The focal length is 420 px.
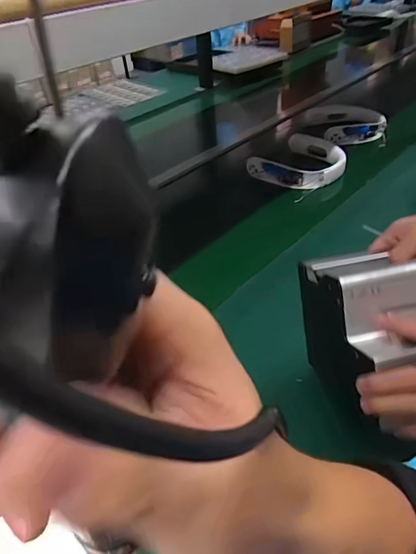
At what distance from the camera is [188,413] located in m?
0.11

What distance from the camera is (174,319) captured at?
0.11 metres

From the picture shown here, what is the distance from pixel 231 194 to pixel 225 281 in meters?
0.94

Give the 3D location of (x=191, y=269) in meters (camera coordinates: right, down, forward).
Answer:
(-0.034, -0.016, 0.880)

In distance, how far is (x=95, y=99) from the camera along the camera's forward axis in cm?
164.4

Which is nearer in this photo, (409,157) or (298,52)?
(409,157)

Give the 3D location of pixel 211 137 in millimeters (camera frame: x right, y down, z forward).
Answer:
(16, -659, 1983)

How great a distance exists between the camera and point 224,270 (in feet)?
2.86

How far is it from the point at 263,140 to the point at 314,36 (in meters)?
1.64

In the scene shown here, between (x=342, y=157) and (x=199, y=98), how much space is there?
0.96 m

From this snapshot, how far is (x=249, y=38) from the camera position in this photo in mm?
2593

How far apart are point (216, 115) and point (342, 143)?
0.83 metres

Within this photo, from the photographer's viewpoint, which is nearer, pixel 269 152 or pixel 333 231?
pixel 333 231

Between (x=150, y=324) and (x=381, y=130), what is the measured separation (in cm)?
142.8

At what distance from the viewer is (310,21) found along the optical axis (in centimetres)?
244.3

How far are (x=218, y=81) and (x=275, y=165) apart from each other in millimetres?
947

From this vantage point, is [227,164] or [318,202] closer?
[318,202]

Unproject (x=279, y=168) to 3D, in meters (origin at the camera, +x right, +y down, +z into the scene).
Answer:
(0.181, -0.275, 1.065)

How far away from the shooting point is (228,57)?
205.2cm

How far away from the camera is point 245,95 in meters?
1.95

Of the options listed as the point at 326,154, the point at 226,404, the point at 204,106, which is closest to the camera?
the point at 226,404

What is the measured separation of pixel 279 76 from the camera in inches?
87.28

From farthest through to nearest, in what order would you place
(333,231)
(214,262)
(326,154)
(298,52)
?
(298,52) > (326,154) > (333,231) > (214,262)
